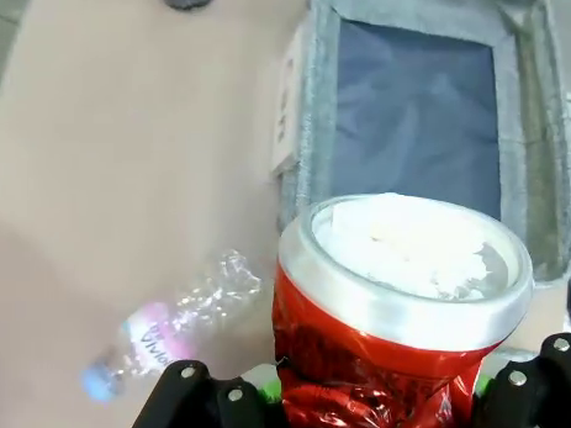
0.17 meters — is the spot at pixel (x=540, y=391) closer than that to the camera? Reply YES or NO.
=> YES
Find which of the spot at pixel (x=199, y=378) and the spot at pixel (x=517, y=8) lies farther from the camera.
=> spot at pixel (x=517, y=8)
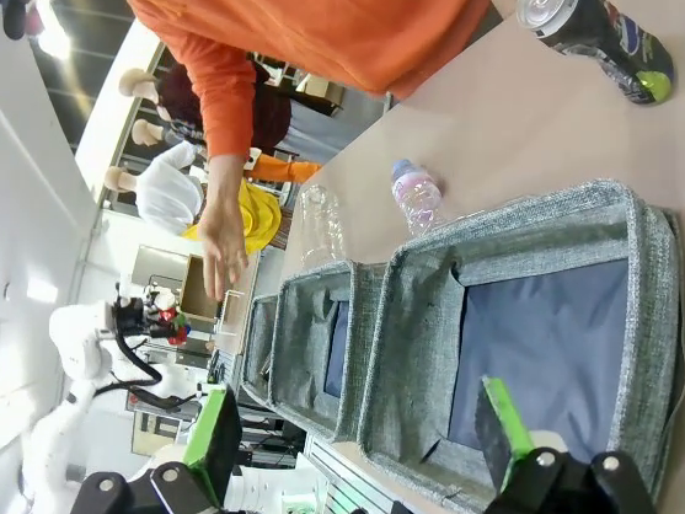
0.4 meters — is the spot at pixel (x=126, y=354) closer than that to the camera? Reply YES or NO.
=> NO
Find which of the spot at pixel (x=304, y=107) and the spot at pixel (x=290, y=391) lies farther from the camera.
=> spot at pixel (x=304, y=107)
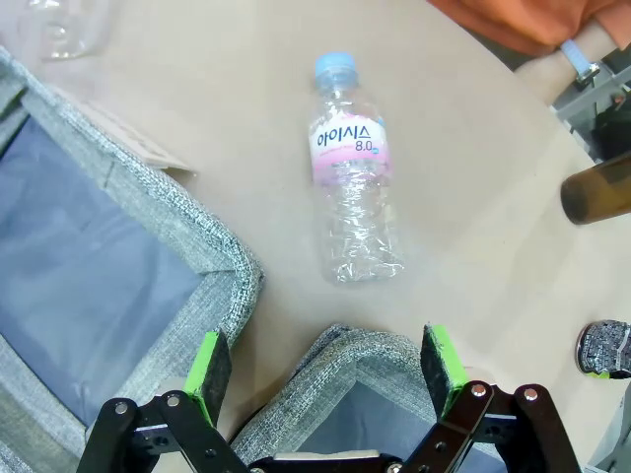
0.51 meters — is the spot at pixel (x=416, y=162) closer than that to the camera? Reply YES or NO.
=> YES
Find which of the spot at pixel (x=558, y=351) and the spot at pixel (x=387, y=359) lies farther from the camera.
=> spot at pixel (x=558, y=351)
